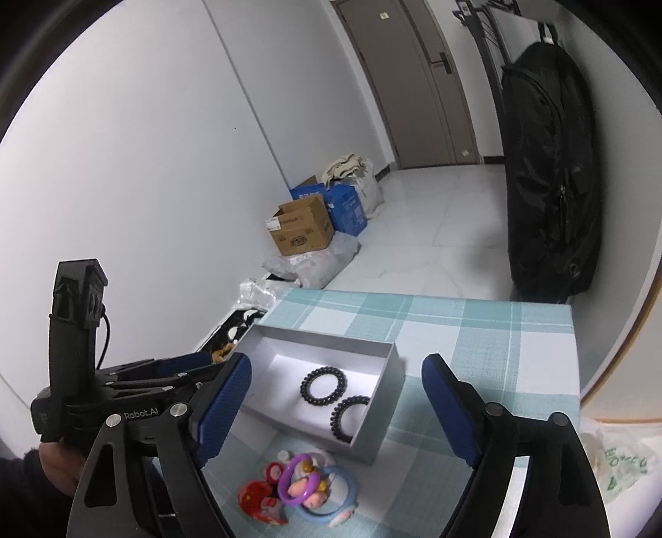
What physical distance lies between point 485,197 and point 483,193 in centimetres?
8.7

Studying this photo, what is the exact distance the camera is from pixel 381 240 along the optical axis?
136.3 cm

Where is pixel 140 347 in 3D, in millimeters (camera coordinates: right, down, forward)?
(-820, 250, 804)

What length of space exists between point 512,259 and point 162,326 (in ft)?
3.945

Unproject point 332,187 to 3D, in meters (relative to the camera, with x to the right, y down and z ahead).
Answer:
(-0.035, -0.593, 1.442)

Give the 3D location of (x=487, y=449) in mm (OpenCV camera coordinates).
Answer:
(43, 46, 53)

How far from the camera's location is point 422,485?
0.501ft

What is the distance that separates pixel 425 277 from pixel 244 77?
55.94 inches

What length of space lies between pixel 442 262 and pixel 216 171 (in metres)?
1.110

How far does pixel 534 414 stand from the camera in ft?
0.504

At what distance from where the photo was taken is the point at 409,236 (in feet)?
4.273

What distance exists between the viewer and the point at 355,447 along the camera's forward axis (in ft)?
0.504

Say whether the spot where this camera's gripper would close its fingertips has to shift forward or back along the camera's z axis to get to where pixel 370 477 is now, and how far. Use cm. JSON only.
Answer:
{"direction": "forward", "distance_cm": 4.5}

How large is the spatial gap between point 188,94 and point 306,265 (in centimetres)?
104.1

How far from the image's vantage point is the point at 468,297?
844 mm

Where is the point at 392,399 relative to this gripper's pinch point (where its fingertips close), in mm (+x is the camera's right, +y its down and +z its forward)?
(48, 66, 83)

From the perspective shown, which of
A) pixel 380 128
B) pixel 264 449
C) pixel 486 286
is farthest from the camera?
pixel 380 128

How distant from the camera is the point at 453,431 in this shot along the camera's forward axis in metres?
0.073

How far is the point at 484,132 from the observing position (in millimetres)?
1659

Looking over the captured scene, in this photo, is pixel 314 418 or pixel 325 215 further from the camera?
pixel 325 215

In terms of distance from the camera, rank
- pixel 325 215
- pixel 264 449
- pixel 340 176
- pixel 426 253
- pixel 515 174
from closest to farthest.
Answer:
pixel 264 449 < pixel 515 174 < pixel 426 253 < pixel 325 215 < pixel 340 176

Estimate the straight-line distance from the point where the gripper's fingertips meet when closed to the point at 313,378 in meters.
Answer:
0.170

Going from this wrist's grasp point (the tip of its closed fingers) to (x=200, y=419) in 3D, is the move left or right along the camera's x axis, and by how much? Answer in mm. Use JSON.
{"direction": "left", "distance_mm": 44}

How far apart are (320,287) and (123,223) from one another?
2.996 feet

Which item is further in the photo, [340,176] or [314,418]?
[340,176]

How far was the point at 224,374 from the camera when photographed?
0.294 ft

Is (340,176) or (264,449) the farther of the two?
(340,176)
